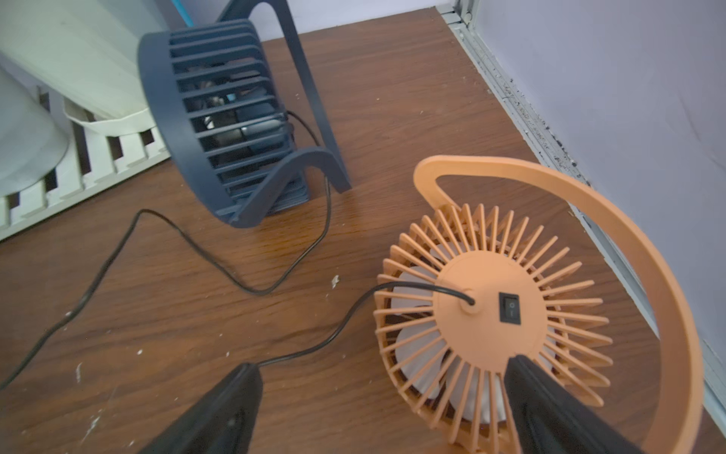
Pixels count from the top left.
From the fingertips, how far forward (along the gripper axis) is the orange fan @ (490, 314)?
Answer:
4.1cm
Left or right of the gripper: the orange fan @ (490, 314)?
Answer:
right
